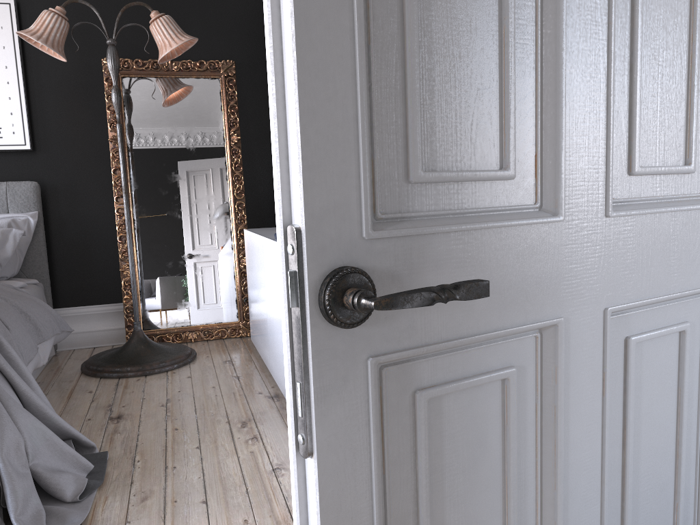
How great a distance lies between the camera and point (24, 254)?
4374 mm

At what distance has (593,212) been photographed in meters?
1.01

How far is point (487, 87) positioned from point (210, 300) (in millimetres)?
4165

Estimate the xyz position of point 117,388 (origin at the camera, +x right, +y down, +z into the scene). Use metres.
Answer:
(-1.41, 0.69, 3.68)

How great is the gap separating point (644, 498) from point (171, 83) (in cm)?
443

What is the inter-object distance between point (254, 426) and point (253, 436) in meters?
0.13

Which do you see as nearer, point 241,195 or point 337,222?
point 337,222

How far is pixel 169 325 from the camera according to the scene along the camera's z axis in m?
4.73

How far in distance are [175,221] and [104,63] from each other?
1.27 meters

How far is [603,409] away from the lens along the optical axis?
1074 millimetres

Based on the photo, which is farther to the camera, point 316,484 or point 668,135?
point 668,135

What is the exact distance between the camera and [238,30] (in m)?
4.81

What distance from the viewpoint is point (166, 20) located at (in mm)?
3979

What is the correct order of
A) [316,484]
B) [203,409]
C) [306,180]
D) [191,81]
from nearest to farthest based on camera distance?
[306,180], [316,484], [203,409], [191,81]

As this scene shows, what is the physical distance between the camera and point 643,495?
120cm

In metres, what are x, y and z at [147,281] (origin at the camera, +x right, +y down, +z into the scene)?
(-1.56, 0.06, 4.68)

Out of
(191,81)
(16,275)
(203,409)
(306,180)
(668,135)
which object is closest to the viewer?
(306,180)

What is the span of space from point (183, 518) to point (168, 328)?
8.98 feet

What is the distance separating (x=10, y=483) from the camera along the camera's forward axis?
2.08 metres

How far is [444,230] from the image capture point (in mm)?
840

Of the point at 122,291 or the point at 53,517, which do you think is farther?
the point at 122,291

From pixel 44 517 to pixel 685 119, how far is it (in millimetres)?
2260

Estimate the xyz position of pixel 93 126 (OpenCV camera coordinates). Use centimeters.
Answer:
(-195, -112, 460)
